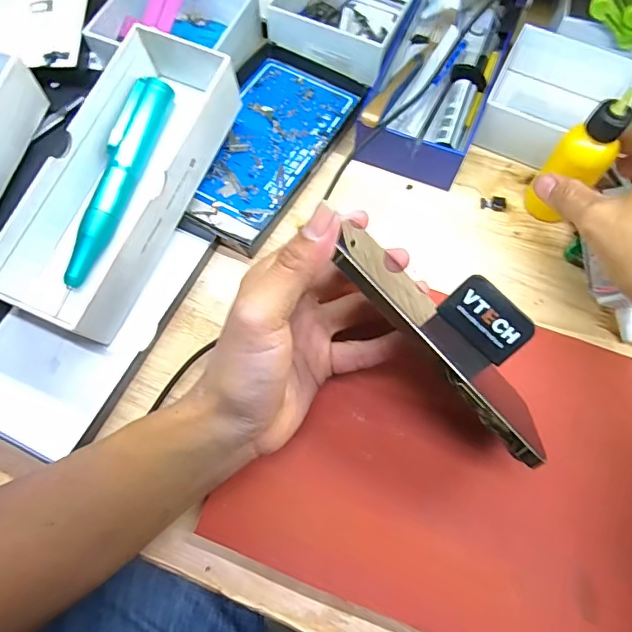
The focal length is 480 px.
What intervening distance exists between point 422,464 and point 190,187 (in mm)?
236

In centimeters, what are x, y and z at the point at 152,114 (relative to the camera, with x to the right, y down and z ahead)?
(-11.5, -14.1, 33.5)

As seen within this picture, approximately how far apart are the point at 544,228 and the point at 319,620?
11.88 inches

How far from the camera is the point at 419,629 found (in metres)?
0.26

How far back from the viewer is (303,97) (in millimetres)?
389

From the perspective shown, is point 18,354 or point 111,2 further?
point 111,2

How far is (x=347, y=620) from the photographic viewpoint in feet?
0.87

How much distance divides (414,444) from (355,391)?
47 millimetres

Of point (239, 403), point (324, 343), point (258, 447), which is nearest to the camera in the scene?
point (239, 403)

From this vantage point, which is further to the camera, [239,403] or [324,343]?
[324,343]

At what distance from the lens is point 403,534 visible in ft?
0.92

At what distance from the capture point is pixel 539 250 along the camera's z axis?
348 millimetres

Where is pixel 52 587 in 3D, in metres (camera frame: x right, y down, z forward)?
(-0.125, 0.129, 0.232)

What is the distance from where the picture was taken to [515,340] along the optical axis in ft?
0.71

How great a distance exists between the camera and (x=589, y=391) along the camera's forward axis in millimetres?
300

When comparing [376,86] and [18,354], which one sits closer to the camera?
[18,354]

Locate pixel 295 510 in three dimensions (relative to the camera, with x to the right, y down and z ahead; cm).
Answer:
(-1.2, 11.3, 28.0)

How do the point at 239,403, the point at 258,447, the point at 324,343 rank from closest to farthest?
the point at 239,403 → the point at 258,447 → the point at 324,343

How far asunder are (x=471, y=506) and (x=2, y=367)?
12.01 inches

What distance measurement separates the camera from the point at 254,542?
27.5cm

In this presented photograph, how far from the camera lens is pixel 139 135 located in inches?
13.07

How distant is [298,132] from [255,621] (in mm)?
420

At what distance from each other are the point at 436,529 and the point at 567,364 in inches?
5.38
